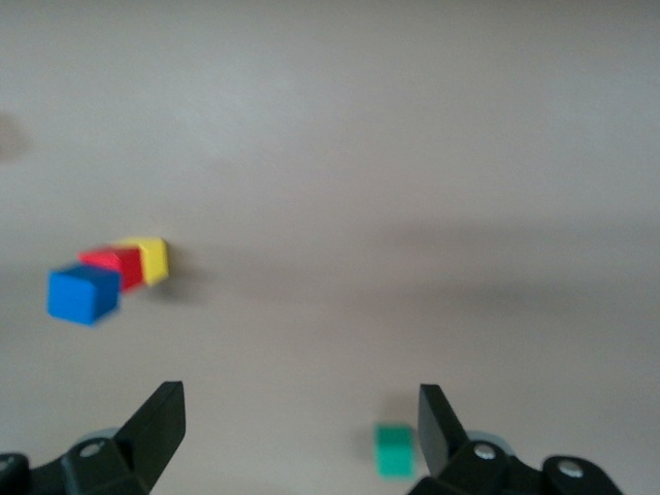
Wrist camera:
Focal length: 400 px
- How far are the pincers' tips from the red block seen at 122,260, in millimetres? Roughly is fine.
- Close to 375 mm.
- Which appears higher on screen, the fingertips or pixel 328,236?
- In the frame, pixel 328,236 appears higher than the fingertips.
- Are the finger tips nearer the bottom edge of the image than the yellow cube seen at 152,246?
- Yes.
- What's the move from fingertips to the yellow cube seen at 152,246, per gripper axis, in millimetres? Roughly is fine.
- Estimate: 219 mm to the left, 22 mm up and 358 mm forward.
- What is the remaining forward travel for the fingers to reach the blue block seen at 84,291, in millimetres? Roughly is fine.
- About 247 mm, forward only.
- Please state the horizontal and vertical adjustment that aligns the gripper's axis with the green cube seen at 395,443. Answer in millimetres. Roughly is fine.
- In the end effector's frame, pointing the fingers straight at the green cube seen at 395,443 calls for a shift of 99 mm to the right and 245 mm down.
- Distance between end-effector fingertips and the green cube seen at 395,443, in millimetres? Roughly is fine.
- Estimated at 435 mm.
